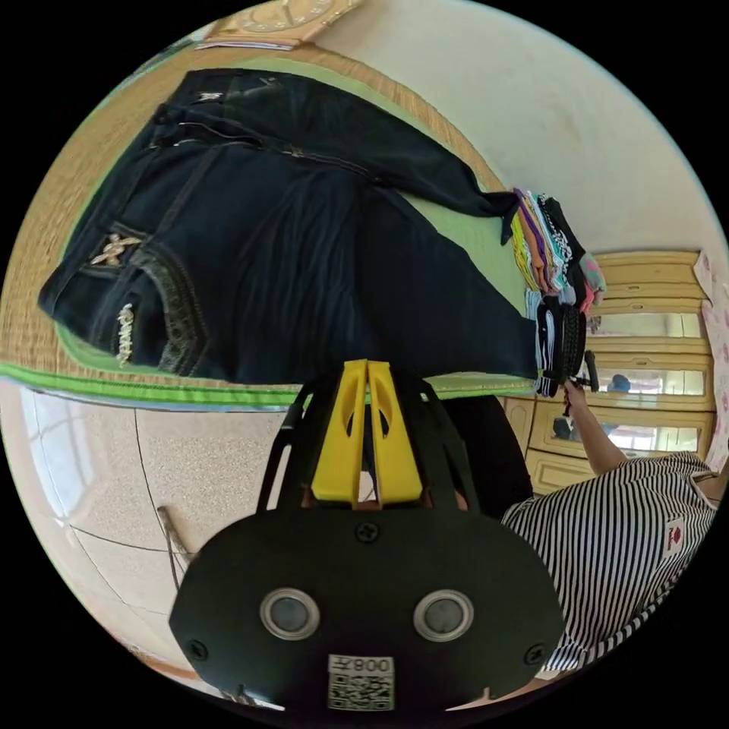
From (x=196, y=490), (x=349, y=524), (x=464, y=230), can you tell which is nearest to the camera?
(x=349, y=524)

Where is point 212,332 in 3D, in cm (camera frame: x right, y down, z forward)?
(-11.4, -2.9, 13.1)

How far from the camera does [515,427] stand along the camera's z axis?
1418mm

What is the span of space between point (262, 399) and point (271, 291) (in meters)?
0.09

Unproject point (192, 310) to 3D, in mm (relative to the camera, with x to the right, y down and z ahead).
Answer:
(-127, -45, 120)

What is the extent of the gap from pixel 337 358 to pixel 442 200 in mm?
402

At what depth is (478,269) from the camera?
1.329 ft

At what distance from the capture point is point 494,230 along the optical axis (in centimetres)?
52.9

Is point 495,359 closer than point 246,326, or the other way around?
point 246,326

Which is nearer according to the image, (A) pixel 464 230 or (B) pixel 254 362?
(B) pixel 254 362

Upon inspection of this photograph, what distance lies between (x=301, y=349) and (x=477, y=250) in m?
0.49

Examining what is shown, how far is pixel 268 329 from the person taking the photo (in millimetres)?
154

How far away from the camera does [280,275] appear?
161 mm

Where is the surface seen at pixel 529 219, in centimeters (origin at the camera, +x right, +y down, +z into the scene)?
(69.4, -64.8, 60.4)

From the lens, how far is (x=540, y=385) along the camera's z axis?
0.66m

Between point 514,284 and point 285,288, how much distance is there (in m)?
0.76

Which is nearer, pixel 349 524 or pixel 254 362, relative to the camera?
pixel 349 524

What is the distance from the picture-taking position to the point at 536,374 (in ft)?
2.08

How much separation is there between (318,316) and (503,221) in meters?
0.81

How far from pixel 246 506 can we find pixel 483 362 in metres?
0.99

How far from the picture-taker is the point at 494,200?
0.45 m

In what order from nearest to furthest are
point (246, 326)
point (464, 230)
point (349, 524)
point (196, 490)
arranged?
point (349, 524)
point (246, 326)
point (464, 230)
point (196, 490)

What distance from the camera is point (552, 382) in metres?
0.63
